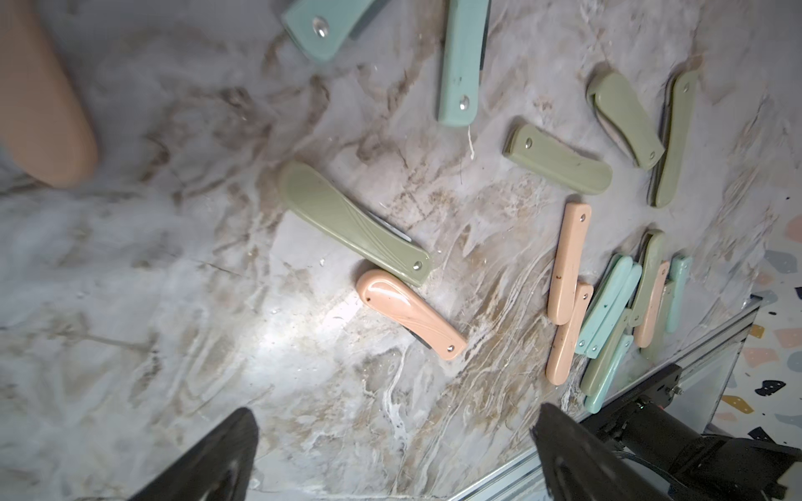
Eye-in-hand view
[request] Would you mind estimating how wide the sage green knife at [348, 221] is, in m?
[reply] 0.020 metres
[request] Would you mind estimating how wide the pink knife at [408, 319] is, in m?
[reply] 0.020 metres
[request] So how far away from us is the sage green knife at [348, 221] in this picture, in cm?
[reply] 14.6 centimetres
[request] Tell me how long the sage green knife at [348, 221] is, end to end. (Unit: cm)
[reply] 9.8 centimetres
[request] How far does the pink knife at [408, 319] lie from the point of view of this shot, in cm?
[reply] 17.9 centimetres
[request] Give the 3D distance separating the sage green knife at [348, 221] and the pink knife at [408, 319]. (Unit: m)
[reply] 0.072 metres
